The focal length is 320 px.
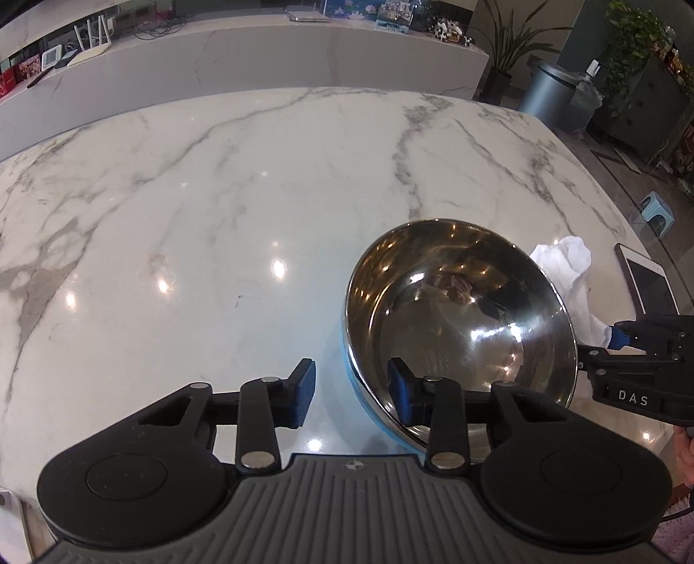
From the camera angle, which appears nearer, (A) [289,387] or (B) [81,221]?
(A) [289,387]

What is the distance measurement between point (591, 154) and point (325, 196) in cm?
221.9

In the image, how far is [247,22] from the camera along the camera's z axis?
2.956ft

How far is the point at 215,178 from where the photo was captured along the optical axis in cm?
26.5

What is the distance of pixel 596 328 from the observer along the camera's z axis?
0.608 ft

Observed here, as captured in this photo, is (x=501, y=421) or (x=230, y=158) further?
(x=230, y=158)

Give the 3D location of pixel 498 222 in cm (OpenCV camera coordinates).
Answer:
(14.6, -6.7, 29.9)

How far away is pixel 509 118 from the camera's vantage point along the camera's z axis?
471 mm

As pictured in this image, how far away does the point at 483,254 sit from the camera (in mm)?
177

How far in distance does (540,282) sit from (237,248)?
208 millimetres

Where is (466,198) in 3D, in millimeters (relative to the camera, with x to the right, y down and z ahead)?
(115, -92, 309)

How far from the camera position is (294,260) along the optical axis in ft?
0.76

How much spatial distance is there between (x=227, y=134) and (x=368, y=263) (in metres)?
0.26

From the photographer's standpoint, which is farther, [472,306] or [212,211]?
[212,211]

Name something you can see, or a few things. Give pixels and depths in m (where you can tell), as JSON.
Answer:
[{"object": "marble table", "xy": [217, 208], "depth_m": 0.246}, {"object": "steel bowl", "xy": [460, 321]}]

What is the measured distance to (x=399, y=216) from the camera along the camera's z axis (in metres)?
0.28

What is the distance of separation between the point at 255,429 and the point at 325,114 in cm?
37.3

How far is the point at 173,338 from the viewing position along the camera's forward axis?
0.607 ft
